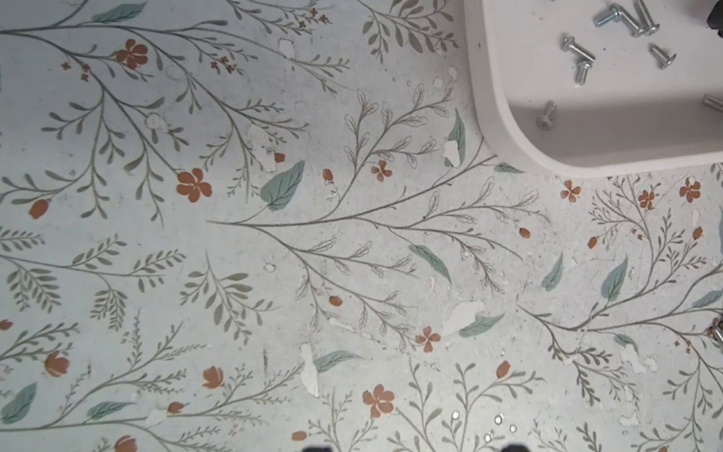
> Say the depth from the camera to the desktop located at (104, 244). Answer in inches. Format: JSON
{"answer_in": 10.4}
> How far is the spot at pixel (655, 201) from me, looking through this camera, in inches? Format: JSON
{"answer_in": 10.9}
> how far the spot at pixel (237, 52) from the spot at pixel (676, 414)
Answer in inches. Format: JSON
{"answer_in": 14.5}
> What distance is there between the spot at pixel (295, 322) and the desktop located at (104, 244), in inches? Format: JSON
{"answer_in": 4.4}
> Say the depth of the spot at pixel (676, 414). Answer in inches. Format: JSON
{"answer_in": 10.8}
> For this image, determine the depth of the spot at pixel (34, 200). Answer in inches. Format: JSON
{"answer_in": 10.4}
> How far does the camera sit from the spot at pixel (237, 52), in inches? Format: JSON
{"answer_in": 10.6}
